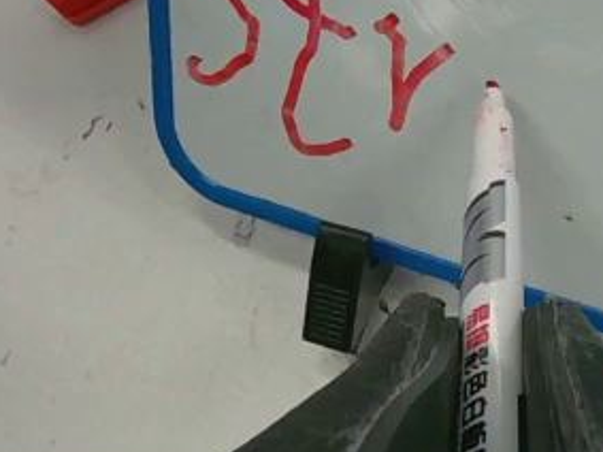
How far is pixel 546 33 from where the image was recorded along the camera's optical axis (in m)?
0.185

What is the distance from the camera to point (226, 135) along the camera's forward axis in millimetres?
243

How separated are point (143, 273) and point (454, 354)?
169 millimetres

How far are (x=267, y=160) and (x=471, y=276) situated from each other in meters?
0.100

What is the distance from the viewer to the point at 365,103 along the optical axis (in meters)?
0.217

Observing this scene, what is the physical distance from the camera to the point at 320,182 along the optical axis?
0.234m

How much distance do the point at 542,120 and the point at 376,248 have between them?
0.057 meters

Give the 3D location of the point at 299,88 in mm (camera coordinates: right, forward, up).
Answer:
(0, 225, 33)

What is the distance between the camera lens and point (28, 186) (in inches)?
11.87

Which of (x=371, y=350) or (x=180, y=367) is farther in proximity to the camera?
(x=180, y=367)

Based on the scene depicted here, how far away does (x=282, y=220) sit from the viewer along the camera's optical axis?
246 mm

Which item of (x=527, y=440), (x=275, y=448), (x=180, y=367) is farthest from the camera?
(x=180, y=367)

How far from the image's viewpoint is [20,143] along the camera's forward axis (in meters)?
0.309

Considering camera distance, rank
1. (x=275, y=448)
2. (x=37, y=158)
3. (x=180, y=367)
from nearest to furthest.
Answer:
(x=275, y=448)
(x=180, y=367)
(x=37, y=158)

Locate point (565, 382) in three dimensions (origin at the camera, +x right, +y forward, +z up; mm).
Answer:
(29, 98, -17)

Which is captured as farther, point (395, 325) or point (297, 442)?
point (395, 325)

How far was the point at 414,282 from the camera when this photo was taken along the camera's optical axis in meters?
0.251

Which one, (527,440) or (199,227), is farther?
(199,227)

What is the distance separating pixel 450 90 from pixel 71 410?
138mm

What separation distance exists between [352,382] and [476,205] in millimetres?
64

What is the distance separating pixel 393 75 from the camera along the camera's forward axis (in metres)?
0.210

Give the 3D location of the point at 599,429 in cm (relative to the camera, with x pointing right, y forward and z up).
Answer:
(2.8, 8.5, -1.9)
